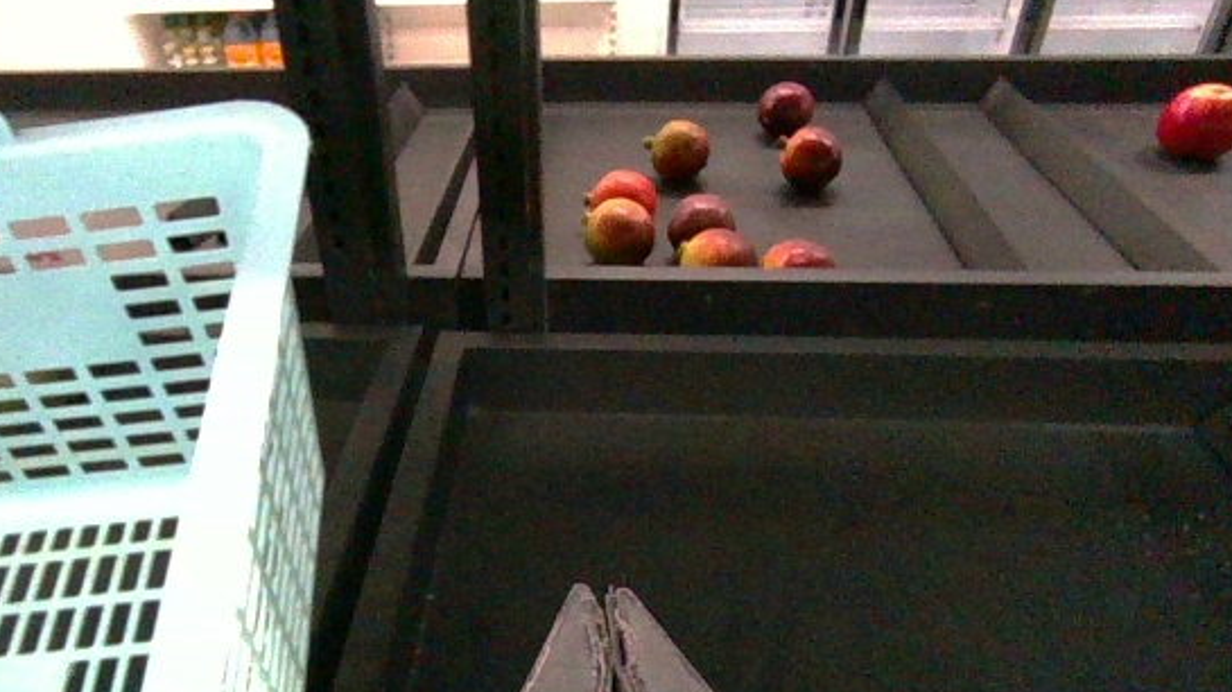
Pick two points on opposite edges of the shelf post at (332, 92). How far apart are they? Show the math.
True size ≈ 7.4 cm
Opposite edges: (290, 97), (385, 86)
Size in the image = √((385 − 290)² + (97 − 86)²) = 96 px
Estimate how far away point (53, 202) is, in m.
0.363
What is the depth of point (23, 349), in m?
0.410
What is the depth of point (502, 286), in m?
0.788
